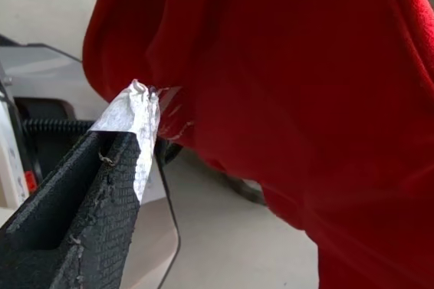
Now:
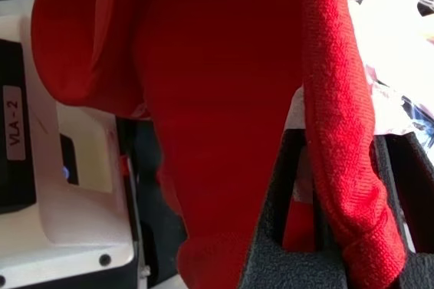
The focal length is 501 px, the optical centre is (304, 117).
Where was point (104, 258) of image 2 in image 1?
hidden
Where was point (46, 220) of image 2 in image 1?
out of view
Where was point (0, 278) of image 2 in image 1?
out of view
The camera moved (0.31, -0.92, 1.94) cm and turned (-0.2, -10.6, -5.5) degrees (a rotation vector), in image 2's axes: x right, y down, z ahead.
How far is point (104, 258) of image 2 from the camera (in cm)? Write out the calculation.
In image 1: hidden, so can't triangulate
Depth ≈ 48.8 cm
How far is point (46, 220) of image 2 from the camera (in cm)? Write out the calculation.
In image 1: out of view, so can't triangulate
Depth ≈ 27.7 cm
